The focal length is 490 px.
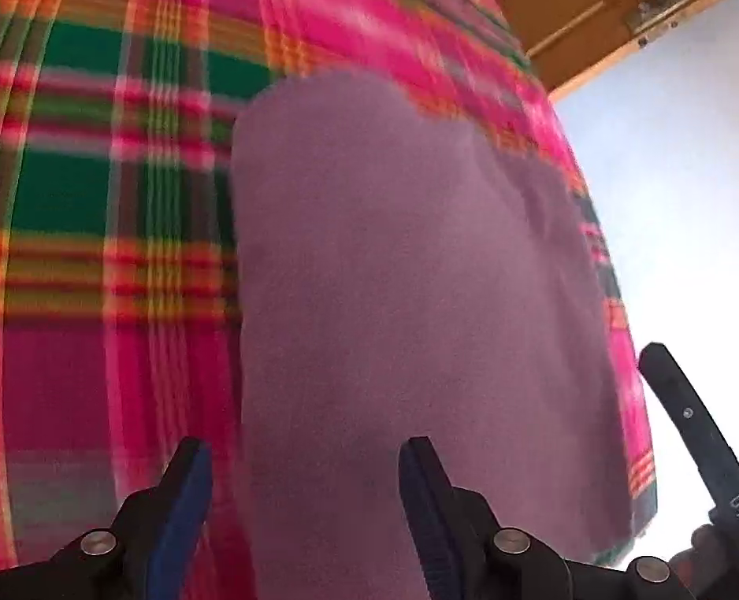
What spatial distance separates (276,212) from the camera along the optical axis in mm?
181

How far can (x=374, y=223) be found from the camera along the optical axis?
0.191m

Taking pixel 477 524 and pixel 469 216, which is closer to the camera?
pixel 477 524

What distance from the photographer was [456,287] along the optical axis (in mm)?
206

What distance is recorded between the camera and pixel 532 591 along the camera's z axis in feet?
0.222

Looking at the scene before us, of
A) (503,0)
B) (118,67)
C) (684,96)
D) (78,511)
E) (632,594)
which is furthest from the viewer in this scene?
(503,0)

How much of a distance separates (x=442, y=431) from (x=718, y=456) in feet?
0.469

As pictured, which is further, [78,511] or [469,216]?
[469,216]

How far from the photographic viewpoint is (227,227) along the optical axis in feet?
0.609

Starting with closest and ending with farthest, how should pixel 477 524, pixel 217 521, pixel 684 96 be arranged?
pixel 477 524 → pixel 217 521 → pixel 684 96

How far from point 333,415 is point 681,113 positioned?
1318 millimetres

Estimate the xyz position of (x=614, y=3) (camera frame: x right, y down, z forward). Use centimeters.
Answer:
(61.1, -71.0, 90.4)

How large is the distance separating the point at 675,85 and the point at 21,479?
1.449 meters

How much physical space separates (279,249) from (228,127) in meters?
0.071

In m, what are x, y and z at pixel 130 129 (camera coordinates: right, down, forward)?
(-0.094, -0.070, 0.170)

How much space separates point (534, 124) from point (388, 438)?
1.340ft

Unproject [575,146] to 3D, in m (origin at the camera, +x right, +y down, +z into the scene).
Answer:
(0.609, -0.448, 1.285)

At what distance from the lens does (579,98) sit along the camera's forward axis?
1266 mm

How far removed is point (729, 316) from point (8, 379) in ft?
4.279

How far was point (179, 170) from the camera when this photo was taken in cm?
18.0

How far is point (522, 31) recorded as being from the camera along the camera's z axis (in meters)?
1.136

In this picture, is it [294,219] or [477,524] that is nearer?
[477,524]

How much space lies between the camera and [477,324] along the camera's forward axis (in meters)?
0.207
